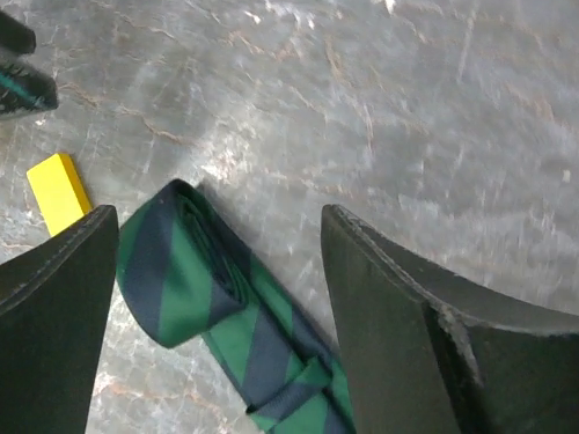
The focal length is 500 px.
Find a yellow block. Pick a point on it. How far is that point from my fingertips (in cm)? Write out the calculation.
Where the fingertips would meet: at (219, 214), depth ≈ 15.0 cm
Yellow block: at (55, 179), depth ≈ 30.0 cm
Ahead = object depth − fingertip depth = 30.0 − 15.0 = 15.0 cm
Right of the fingertips ≈ -10.0 cm
Down from the fingertips ≈ -0.4 cm
Straight-line distance = √(ahead² + right² + down²) = √(15.0² + (-10.0)² + (-0.4)²) = 18.0 cm
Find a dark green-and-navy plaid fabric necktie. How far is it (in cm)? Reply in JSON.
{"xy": [200, 289], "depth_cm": 22.8}
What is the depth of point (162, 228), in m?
0.240
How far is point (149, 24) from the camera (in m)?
0.305
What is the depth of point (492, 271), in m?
0.241
